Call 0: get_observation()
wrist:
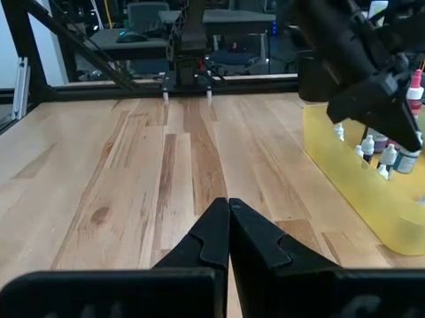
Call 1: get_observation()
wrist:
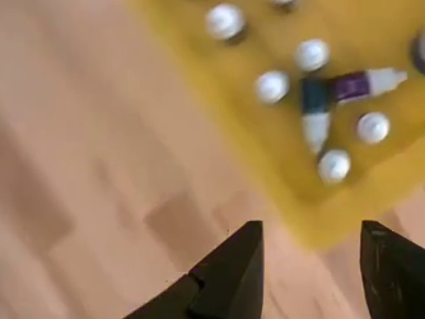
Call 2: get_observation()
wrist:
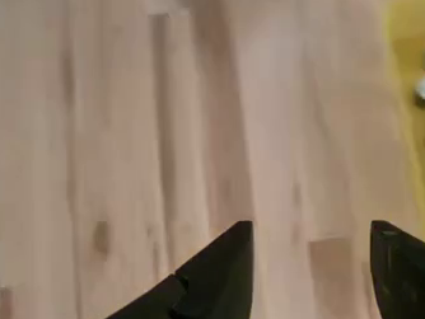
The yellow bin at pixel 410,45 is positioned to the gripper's right.
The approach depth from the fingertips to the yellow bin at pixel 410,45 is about 29.7 centimeters.
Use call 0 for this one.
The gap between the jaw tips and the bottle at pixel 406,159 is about 32.2 centimeters.
